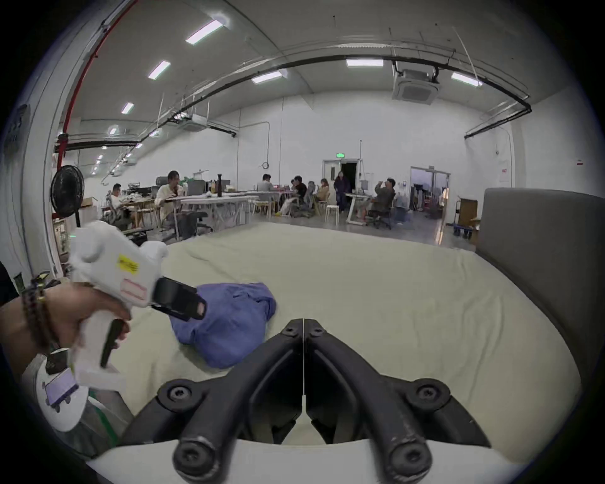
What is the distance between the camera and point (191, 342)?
25.7 cm

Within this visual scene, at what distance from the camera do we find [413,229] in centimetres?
433.3

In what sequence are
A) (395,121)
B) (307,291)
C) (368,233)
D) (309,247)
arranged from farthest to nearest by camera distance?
(395,121), (368,233), (309,247), (307,291)

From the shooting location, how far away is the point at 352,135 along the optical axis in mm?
6079

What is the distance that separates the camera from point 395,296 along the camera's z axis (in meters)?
0.512

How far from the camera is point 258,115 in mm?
7129

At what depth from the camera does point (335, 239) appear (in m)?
1.157

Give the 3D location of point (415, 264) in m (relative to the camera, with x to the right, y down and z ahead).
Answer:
(0.559, 0.110, 0.767)

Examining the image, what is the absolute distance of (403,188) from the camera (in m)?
5.905

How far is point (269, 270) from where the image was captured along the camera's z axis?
0.676 metres

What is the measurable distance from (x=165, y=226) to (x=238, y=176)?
7.049 metres

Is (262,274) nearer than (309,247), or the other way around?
(262,274)

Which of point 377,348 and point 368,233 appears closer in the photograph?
point 377,348

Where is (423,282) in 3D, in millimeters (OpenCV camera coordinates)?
(475, 158, 588)

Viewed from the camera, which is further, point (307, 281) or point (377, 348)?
point (307, 281)

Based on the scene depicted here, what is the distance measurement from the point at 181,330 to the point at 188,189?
2.248 metres

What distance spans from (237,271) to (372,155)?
700.1 centimetres

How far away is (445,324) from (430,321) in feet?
0.151

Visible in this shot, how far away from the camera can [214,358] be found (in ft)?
0.838

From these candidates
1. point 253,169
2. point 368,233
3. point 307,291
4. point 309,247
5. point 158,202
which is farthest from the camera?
point 253,169

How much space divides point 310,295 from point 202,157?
11430 millimetres

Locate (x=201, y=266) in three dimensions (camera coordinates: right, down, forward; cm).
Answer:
(-41.9, 10.2, 66.7)

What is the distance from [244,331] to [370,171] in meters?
7.111
